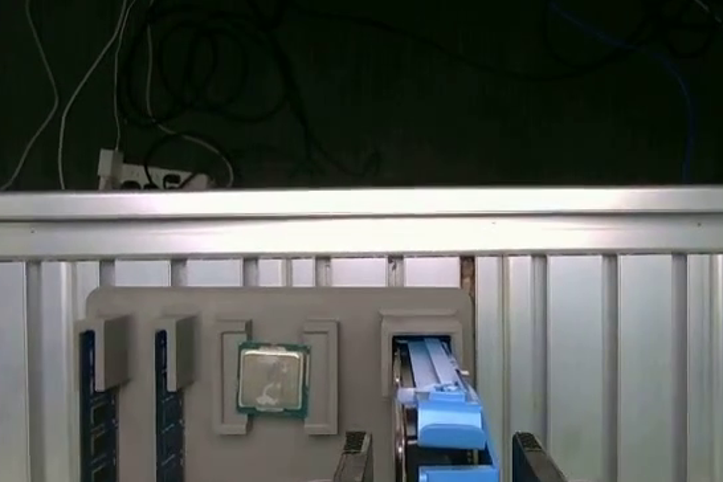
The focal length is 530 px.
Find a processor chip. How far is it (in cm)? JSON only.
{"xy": [272, 370], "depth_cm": 26.8}
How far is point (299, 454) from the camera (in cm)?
28.1
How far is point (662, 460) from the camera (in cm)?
29.3
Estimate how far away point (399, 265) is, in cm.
29.0
